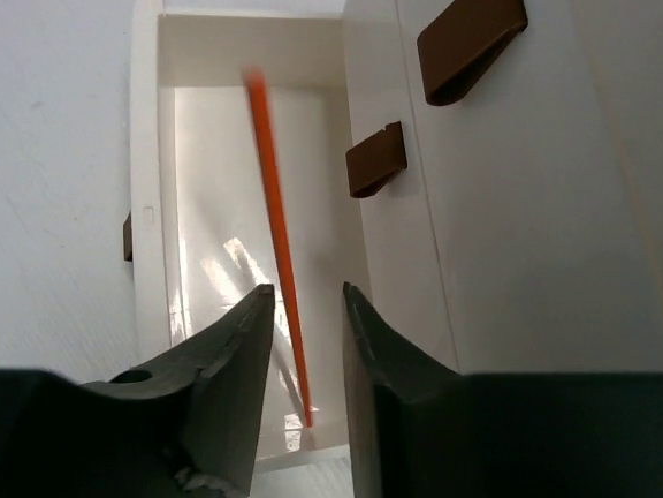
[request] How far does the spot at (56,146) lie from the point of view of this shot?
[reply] The range from the camera to the spot at (56,146) is 0.283 m.
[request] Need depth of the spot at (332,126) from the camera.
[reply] The depth of the spot at (332,126) is 0.320 m.
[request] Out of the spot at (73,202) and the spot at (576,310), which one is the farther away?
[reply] For the spot at (73,202) versus the spot at (576,310), the deeper object is the spot at (73,202).
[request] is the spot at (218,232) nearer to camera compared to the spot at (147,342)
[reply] no
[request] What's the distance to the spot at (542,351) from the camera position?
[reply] In this image, the depth of the spot at (542,351) is roughly 0.101 m.
